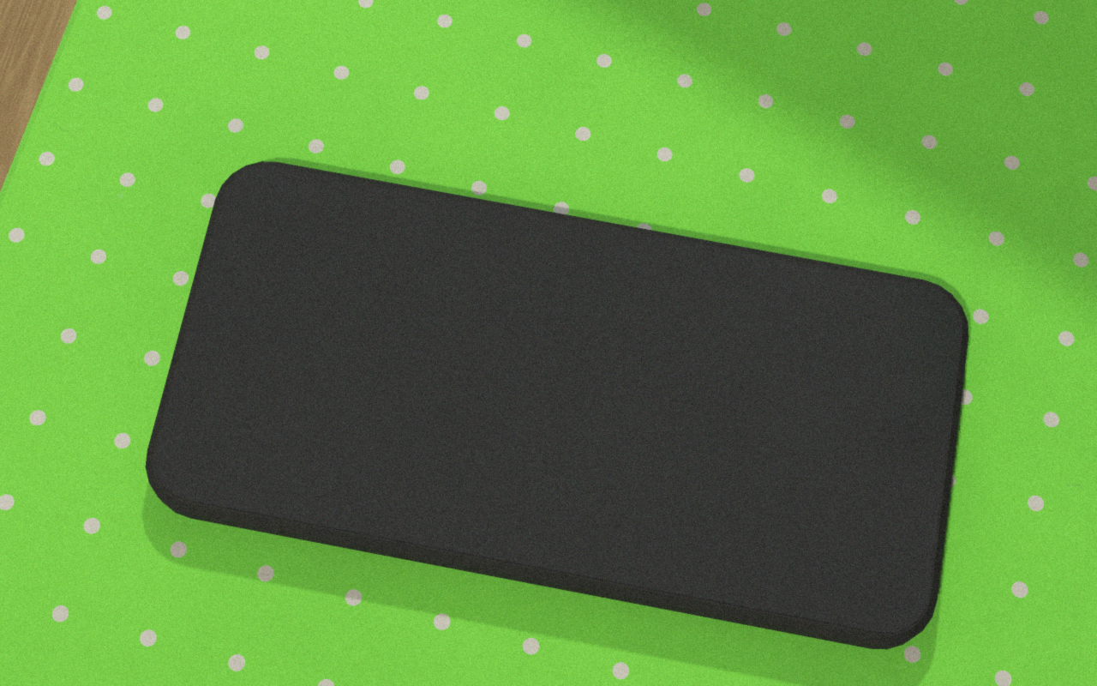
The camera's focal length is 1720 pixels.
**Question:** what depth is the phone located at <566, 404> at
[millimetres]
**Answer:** 313 mm.

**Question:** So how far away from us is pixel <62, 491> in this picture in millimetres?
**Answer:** 315 mm.

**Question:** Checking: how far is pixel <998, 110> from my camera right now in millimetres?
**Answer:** 342 mm.

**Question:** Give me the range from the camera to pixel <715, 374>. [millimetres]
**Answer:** 315 mm.

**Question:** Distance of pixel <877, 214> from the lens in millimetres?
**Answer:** 335 mm.

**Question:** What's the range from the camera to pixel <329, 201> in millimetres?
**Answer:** 325 mm.

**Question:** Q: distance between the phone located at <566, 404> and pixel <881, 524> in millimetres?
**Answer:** 60 mm.

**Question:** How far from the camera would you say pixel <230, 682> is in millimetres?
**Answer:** 305 mm.

